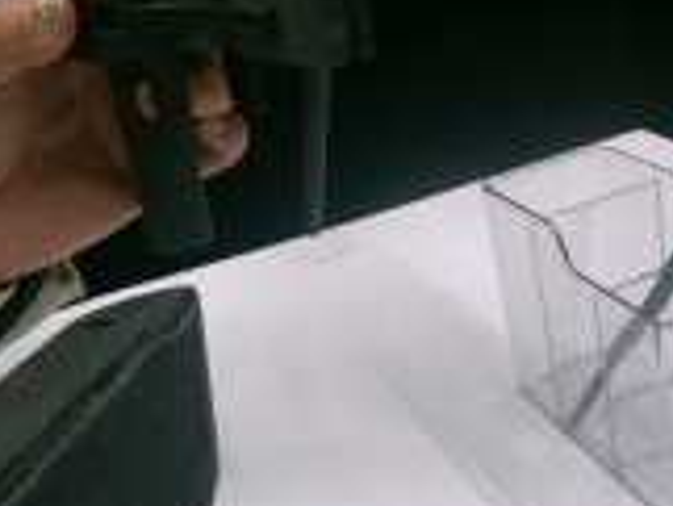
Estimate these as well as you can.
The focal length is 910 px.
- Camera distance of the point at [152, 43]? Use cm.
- roughly 28.3 centimetres
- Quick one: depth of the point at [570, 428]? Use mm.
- roughly 360 millimetres
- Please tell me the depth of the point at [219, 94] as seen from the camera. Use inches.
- roughly 13.2 inches
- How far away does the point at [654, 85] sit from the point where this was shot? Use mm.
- roughly 1200 millimetres
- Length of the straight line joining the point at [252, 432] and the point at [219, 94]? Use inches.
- roughly 6.5 inches
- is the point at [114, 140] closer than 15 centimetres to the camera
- no
